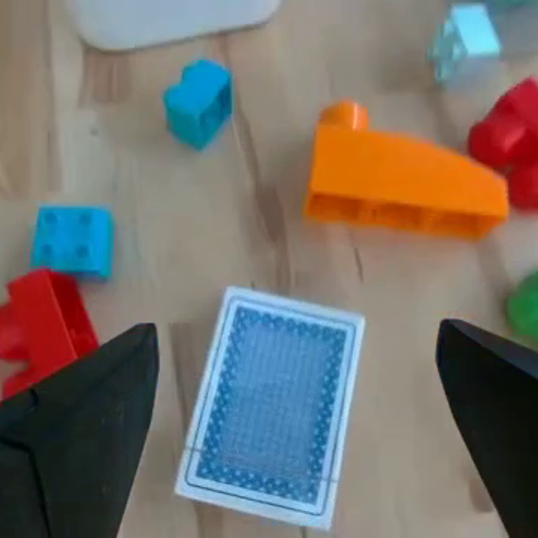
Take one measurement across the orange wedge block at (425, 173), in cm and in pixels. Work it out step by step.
Actual size ≈ 9.3 cm
Edges: (312, 159), (505, 183)
Apparent size = sqrt((505 - 312)^2 + (183 - 159)^2) = 194 px
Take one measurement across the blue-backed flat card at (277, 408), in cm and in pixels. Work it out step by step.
Actual size ≈ 6.6 cm
Edges: (197, 390), (347, 424)
Apparent size = sqrt((347 - 197)^2 + (424 - 390)^2) = 154 px
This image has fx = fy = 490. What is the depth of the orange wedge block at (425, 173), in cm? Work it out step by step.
Distance from the camera = focal length * actual size / apparent size = 490 * 9.3 / 194 = 23.5 cm
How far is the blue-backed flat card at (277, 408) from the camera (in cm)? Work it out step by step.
Distance from the camera = focal length * actual size / apparent size = 490 * 6.6 / 154 = 21.0 cm
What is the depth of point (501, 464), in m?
0.084
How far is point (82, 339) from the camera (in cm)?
21.3
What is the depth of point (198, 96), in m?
0.238
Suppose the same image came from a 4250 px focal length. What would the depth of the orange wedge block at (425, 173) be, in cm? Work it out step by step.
Distance from the camera = focal length * actual size / apparent size = 4250 * 9.3 / 194 = 203.7 cm
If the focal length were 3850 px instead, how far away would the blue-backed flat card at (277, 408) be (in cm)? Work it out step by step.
Distance from the camera = focal length * actual size / apparent size = 3850 * 6.6 / 154 = 165.0 cm
